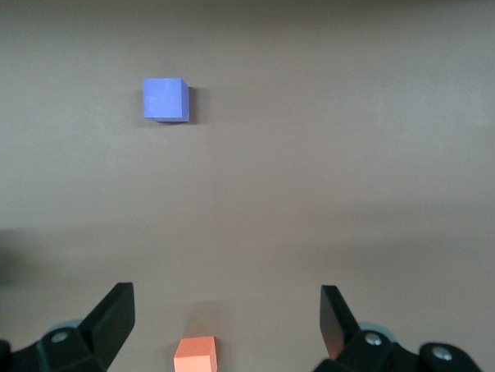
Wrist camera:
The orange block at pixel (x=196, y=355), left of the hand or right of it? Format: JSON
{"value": "left"}
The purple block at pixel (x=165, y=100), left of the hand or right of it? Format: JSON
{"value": "left"}
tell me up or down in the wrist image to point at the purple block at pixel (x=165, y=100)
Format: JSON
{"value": "up"}
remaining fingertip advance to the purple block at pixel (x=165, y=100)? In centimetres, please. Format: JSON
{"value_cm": 34.0}
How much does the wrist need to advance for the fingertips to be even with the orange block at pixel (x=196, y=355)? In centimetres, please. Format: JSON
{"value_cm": 33.0}
